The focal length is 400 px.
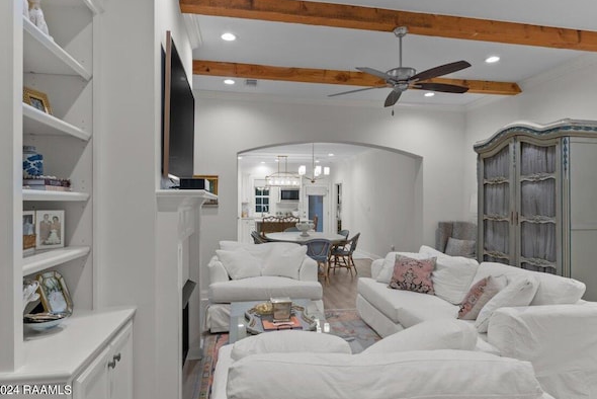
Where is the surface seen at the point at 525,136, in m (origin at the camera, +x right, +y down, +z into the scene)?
(2.43, -0.68, 4.22)

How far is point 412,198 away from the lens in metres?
7.33

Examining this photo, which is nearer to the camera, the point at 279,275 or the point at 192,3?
the point at 192,3

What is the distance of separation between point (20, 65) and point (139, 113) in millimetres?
743

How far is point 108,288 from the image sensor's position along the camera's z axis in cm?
206

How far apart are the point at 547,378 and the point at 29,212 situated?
310 centimetres

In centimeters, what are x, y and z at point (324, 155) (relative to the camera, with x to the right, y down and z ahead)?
(76, -129, 1169)

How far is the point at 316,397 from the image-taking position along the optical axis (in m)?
1.16

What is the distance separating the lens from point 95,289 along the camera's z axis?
79.0 inches

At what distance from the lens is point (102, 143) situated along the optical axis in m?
2.04

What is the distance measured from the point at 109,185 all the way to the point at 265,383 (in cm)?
137

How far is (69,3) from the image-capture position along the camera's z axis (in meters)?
1.94

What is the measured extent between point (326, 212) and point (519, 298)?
421 inches

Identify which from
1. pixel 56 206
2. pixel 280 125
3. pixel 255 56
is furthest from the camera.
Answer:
pixel 280 125

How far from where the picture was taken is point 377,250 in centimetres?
921

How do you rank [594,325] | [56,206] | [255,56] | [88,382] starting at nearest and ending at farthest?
[88,382] < [56,206] < [594,325] < [255,56]

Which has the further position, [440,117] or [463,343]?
[440,117]

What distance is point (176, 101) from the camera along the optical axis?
2.64 meters

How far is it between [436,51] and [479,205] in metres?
2.06

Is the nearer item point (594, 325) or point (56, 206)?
point (56, 206)

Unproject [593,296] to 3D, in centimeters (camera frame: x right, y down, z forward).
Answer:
(288, 94, 386)

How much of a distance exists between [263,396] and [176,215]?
1.27m

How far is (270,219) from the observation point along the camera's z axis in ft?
39.1
